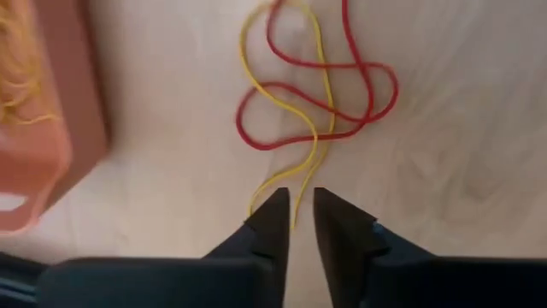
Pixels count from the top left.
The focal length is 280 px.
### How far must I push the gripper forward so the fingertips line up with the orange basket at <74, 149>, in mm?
29

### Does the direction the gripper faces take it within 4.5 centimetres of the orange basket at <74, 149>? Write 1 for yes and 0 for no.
0

